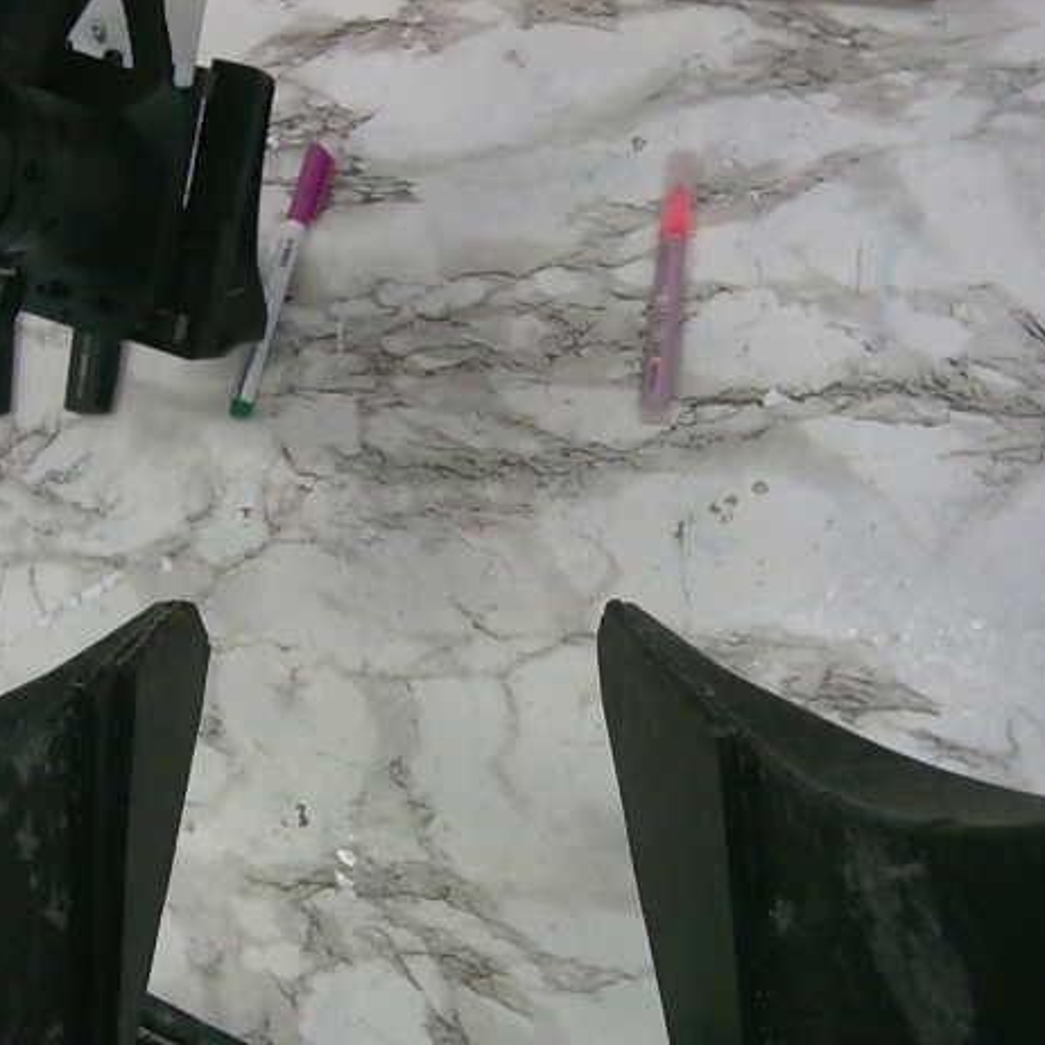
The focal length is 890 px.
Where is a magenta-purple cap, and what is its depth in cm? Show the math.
Pixel: (313, 186)
Opposite edges: (302, 223), (323, 147)
Size in the image = sqrt((323 - 302)**2 + (223 - 147)**2) = 79 px
Real size ~ 3.9 cm
Distance = focal length * real size / size in the image = 890 * 3.9 / 79 = 43.9 cm
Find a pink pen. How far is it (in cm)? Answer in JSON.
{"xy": [668, 297], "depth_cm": 37.0}
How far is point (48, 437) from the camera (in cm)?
45.6
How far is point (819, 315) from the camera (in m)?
0.358
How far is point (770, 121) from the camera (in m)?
0.382
